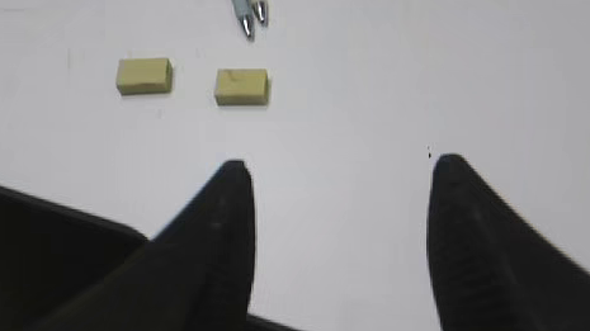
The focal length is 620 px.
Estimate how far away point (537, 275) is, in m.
0.080
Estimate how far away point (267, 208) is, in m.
0.352
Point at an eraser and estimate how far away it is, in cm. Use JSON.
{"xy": [140, 76], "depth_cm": 38.9}
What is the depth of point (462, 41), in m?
0.420
